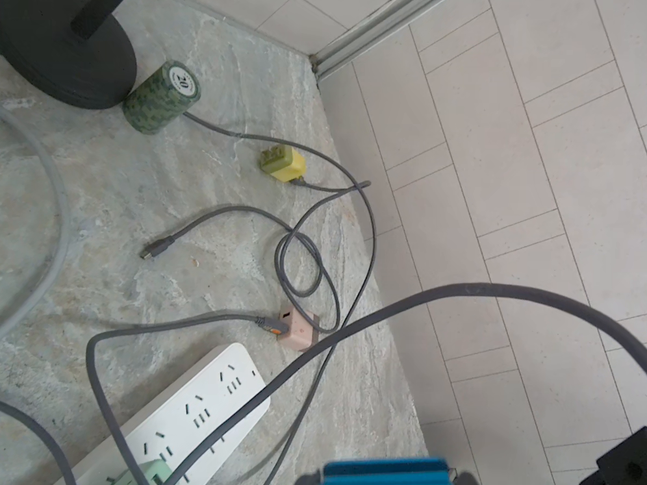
### Point [157, 222] or point [386, 265], farther from camera? Return JSON.
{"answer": "point [386, 265]"}

### What depth does the camera see point [240, 270] at (inches)? Return JSON.
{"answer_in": 19.5}

### Point [402, 87] closer than point [101, 50]? Return JSON.
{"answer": false}

### how far past point [327, 471] is point [610, 400], depth-wise
(in inches) Return JSON.
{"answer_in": 19.8}

### How far is point [402, 87] to point [101, 50] (inches)? Return JSON.
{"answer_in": 17.9}

